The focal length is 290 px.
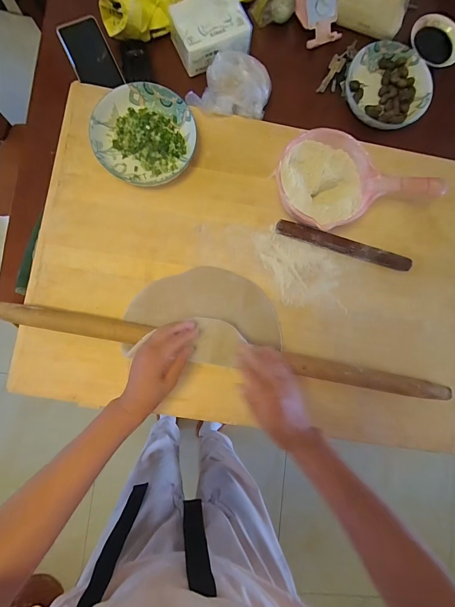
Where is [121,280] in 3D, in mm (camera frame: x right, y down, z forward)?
(-185, -40, 507)

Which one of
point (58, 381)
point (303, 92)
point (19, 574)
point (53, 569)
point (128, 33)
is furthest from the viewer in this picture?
point (53, 569)

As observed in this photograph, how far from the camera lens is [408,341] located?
0.549m

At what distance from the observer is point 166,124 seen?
0.523 m

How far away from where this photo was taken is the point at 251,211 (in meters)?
0.540

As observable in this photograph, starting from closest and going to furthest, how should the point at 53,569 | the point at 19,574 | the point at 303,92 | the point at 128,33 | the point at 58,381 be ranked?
the point at 19,574 < the point at 58,381 < the point at 128,33 < the point at 303,92 < the point at 53,569

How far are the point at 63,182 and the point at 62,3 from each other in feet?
1.228

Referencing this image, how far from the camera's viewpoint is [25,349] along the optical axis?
1.599 feet

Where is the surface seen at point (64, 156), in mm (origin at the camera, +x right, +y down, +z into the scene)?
(-285, -257, 514)

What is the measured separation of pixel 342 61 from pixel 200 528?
2.861 feet

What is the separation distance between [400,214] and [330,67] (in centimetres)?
32.7

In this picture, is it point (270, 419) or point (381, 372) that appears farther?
point (381, 372)

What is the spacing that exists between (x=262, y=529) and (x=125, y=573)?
281 mm

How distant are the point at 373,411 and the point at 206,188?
499mm

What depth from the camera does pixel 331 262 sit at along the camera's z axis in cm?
54.0

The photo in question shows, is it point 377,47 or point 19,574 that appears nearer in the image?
point 19,574

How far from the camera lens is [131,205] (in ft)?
1.710

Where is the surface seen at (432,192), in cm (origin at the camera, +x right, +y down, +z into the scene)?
(33.0, -17.9, 47.1)

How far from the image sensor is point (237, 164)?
0.545 m

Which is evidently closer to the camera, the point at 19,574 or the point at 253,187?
the point at 19,574

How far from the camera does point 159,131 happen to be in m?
0.509

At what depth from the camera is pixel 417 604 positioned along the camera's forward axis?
299mm

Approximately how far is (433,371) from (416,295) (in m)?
0.144
